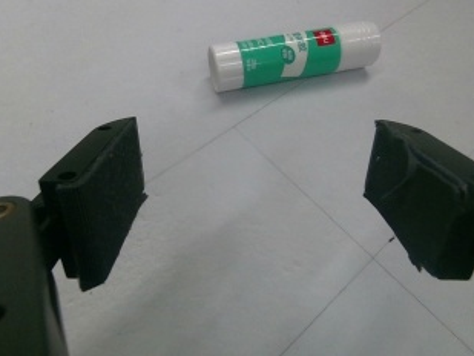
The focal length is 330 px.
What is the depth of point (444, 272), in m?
0.079
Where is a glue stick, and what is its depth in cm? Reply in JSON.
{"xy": [299, 54], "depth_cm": 17.9}
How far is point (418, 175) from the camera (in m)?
0.083
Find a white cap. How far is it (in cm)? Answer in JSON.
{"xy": [358, 32], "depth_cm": 18.4}
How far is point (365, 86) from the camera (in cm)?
19.6
